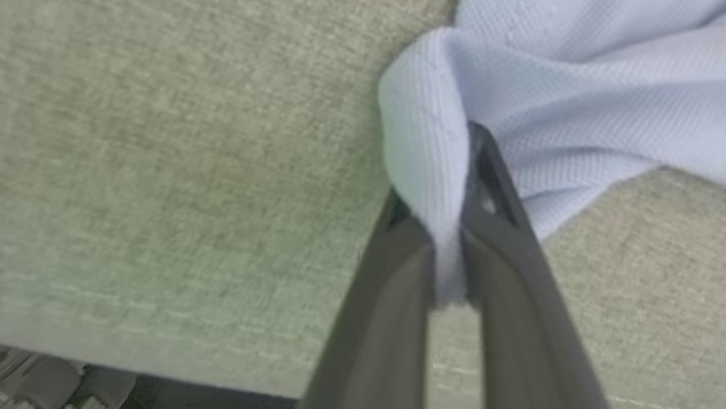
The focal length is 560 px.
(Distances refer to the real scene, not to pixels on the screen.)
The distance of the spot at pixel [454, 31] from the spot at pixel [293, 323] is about 2.4 inches.
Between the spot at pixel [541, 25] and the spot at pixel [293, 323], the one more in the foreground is the spot at pixel [541, 25].
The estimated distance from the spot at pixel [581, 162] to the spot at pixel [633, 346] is 2.1 inches.
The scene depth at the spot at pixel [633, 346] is 5.1 inches.
